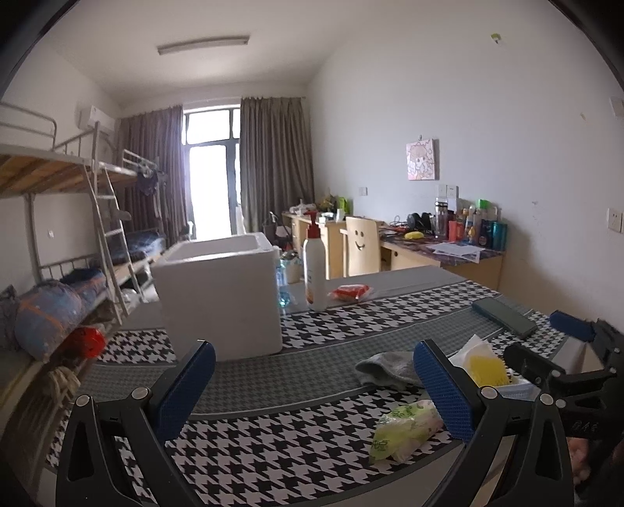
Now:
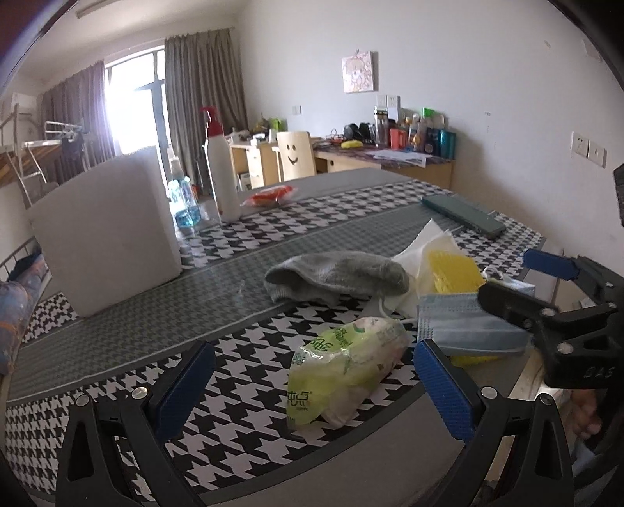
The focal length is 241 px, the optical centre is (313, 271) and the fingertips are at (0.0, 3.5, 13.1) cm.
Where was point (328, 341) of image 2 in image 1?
[401, 412]
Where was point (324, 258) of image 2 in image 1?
[398, 357]
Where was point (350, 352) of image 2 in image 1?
[415, 419]
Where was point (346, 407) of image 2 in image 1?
[407, 451]
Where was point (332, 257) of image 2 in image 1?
[404, 356]
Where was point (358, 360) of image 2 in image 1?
[419, 424]
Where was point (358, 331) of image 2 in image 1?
[419, 407]
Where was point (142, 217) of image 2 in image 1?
[262, 301]
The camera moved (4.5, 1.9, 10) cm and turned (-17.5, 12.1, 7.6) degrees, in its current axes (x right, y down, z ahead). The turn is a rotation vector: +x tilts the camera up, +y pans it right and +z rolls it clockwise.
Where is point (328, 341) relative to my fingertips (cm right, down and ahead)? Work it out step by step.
In image 1: (401, 412)
Lens distortion: too large to triangulate
Depth by eye ~ 14.5 cm
Right of the camera = (x - centre x) * depth / focal length = (328 - 313) * 14.5 / 241 = 0.9 cm
Down from the camera = (y - centre y) * depth / focal length = (341 - 271) * 14.5 / 241 = 4.2 cm
From the fingertips = (right, down, depth) - fingertips = (0.9, 4.2, 14.5) - (0.0, 3.5, 13.1) = (0.9, 0.7, 1.4) cm
Would the fingertips close on that exact spot? maybe
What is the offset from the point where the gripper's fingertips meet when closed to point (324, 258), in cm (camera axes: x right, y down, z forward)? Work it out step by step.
In image 1: (398, 357)
Lens distortion: too large to triangulate
Depth by eye ~ 22.9 cm
Right of the camera = (x - centre x) * depth / focal length = (324 - 313) * 22.9 / 241 = 1.0 cm
Down from the camera = (y - centre y) * depth / focal length = (258 - 271) * 22.9 / 241 = -1.2 cm
From the fingertips = (right, down, depth) - fingertips = (1.0, -1.2, 22.9) - (0.0, 3.5, 13.1) = (1.0, -4.7, 9.8) cm
Would the fingertips close on that exact spot? no
